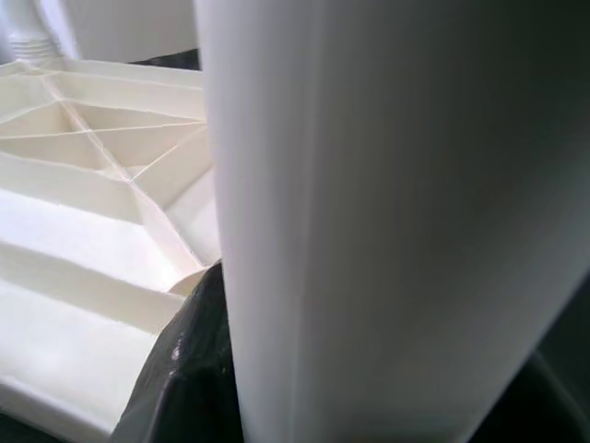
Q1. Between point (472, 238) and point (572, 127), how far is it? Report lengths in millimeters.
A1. 16 millimeters

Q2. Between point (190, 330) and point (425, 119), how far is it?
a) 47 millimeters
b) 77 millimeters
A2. a

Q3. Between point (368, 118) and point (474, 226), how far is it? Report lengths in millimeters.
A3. 19 millimeters

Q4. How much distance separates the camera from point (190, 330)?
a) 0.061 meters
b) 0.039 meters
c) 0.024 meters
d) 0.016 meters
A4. a

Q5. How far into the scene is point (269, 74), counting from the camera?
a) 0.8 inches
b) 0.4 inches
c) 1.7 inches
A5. c

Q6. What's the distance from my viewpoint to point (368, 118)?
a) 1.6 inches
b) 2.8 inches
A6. a

